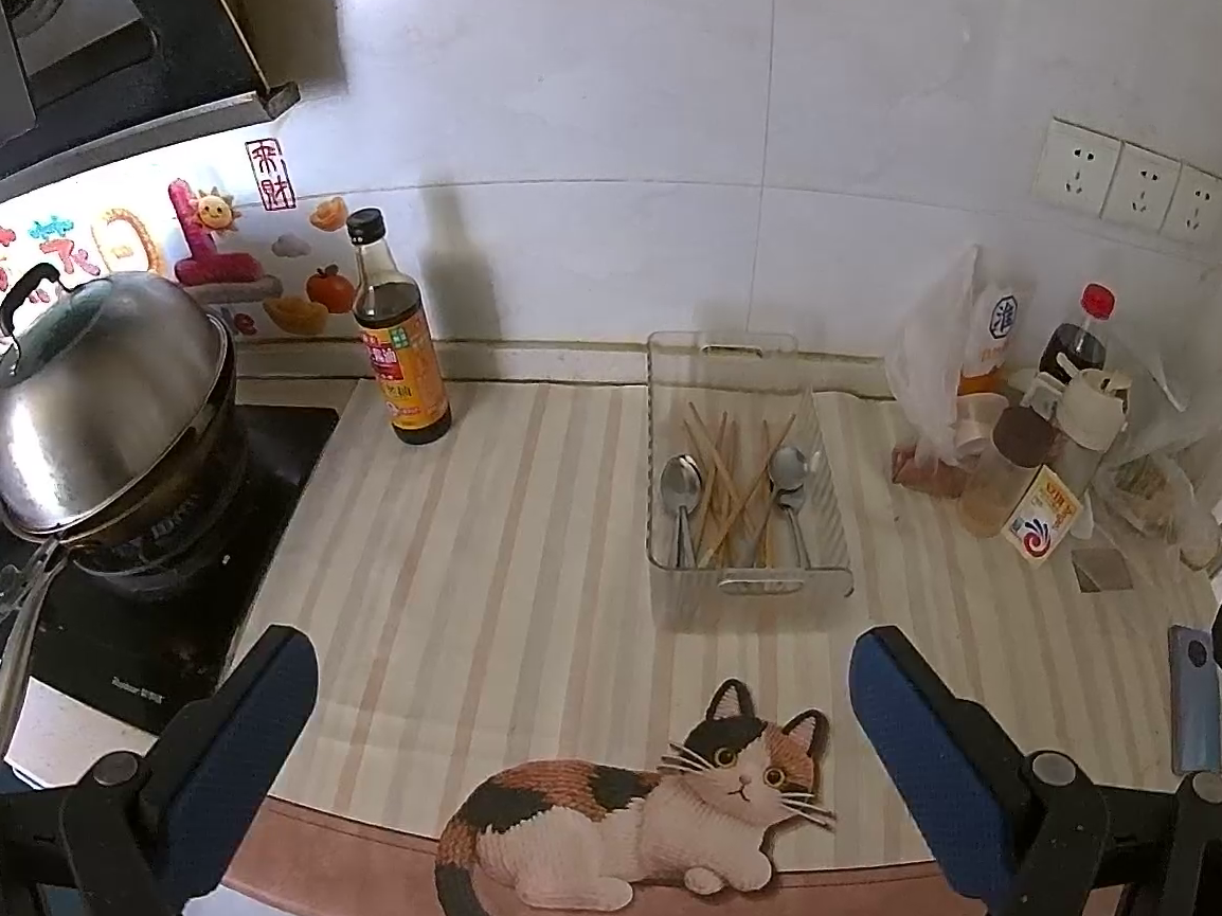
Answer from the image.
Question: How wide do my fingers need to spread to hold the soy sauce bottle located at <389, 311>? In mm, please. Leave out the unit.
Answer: 59

